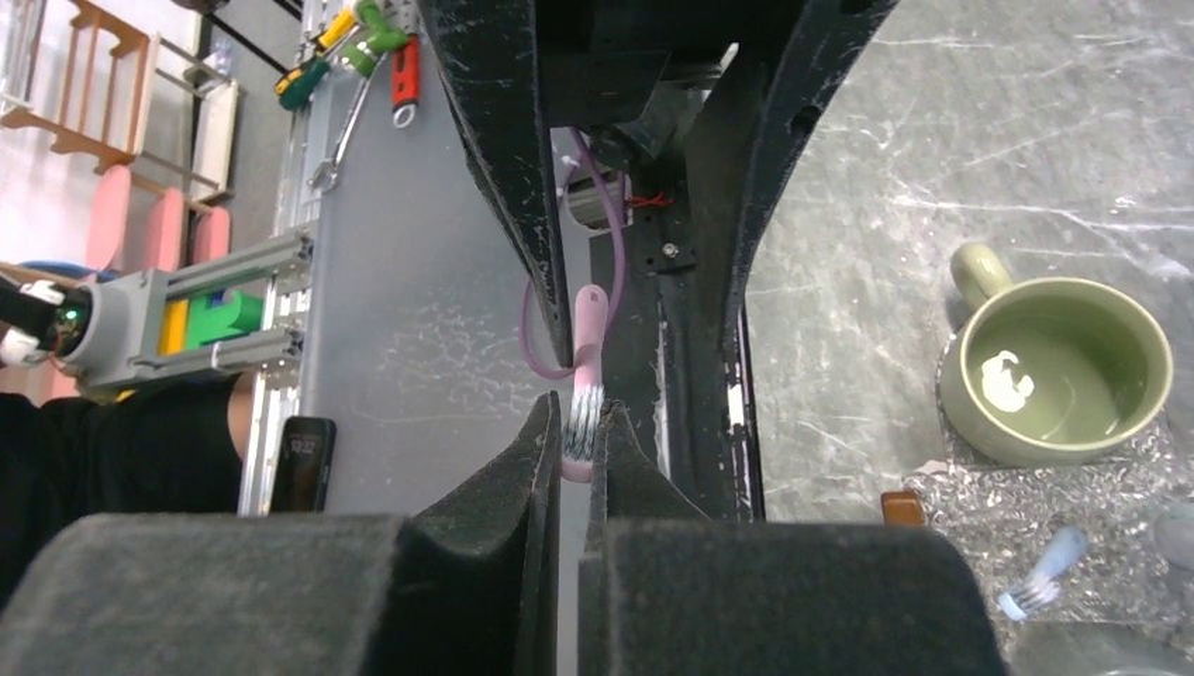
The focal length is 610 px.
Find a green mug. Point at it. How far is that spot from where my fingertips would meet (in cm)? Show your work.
Where the fingertips would meet: pixel (584, 412), depth ~ 14.9 cm
Green mug: pixel (1059, 358), depth ~ 38.1 cm
Forward = object depth - fingertip depth = 38.1 - 14.9 = 23.2 cm
Right of the fingertips ~ 29.0 cm
Down from the fingertips ~ -0.4 cm
Total distance = sqrt(forward**2 + right**2 + down**2) = sqrt(23.2**2 + 29.0**2 + (-0.4)**2) = 37.1 cm
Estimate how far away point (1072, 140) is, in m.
0.412
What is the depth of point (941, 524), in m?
0.387
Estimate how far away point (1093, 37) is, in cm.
42.2
